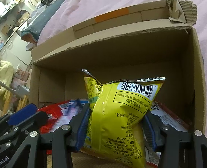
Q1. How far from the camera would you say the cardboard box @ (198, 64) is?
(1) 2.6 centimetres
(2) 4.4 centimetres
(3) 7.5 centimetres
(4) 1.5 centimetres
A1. (3) 7.5 centimetres

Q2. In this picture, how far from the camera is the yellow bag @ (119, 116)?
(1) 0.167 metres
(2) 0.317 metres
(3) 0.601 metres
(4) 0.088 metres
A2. (4) 0.088 metres

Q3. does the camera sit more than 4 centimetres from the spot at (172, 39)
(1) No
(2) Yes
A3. (2) Yes

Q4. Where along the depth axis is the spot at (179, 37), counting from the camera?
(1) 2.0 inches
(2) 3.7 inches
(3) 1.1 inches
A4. (2) 3.7 inches

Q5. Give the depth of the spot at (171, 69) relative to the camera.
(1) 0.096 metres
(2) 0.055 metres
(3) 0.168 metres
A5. (3) 0.168 metres

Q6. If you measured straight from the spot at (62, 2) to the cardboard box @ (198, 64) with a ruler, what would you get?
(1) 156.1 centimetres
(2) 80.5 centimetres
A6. (2) 80.5 centimetres

